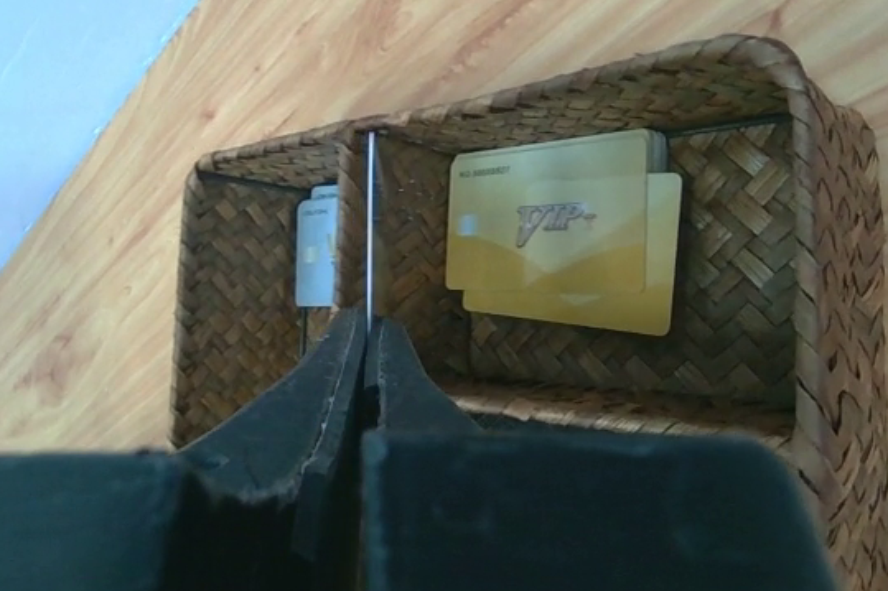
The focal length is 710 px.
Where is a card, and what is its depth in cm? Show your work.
Pixel: (547, 198)
Opposite edges: (556, 142), (556, 292)
Size in the image = 292 − 142 = 150 px
True size ≈ 5.5 cm
Depth = focal length × true size / size in the image = 710 × 5.5 / 150 = 26.0 cm
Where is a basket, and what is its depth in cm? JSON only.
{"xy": [761, 369], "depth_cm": 22.2}
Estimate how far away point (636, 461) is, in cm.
3.3
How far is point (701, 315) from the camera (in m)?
0.237
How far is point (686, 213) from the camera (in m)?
0.244
